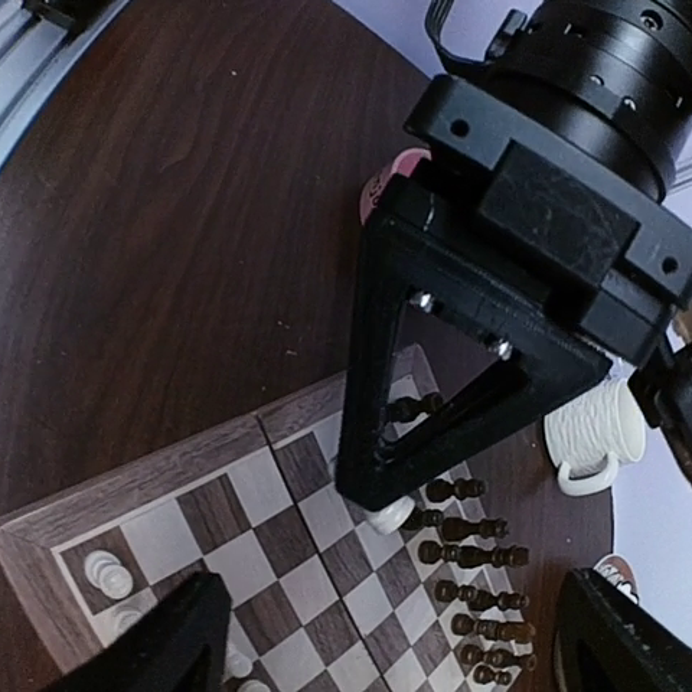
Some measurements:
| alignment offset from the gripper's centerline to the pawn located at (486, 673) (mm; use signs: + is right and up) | [70, -248] |
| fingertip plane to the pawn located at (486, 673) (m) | 0.11 |
